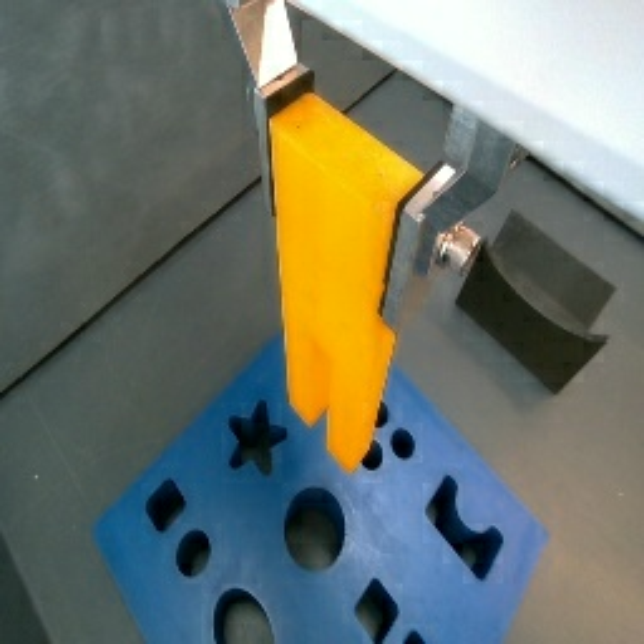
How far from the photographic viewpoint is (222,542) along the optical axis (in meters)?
0.262

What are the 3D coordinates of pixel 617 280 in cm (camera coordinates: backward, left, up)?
(-44.7, -34.8, 3.8)

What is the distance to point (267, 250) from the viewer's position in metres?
0.436

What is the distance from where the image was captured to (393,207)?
0.368 feet

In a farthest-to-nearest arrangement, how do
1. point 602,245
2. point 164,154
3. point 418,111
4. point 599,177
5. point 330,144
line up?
point 418,111 > point 602,245 > point 164,154 > point 330,144 > point 599,177

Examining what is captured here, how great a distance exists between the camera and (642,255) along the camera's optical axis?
0.466m

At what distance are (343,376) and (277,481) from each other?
0.129 meters

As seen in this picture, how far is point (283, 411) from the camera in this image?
0.997 feet

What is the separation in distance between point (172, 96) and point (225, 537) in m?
0.333

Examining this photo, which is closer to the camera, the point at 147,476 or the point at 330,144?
the point at 330,144

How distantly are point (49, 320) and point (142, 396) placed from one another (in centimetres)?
10.3

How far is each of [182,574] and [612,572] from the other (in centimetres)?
33.2

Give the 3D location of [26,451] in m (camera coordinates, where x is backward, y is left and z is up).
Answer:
(-0.329, 0.243, -0.080)

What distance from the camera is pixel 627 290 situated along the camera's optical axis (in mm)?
441

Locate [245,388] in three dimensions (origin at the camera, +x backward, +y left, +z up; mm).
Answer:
(-310, 54, -38)

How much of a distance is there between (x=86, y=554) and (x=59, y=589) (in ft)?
0.076

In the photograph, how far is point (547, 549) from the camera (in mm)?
320

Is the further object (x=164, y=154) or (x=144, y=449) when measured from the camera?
(x=164, y=154)

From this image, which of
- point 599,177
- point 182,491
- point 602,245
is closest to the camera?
point 599,177

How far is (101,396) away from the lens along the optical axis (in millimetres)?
354

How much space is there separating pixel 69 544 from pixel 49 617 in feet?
0.121

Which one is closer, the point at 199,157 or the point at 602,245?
the point at 199,157

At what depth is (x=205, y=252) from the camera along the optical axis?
429 millimetres
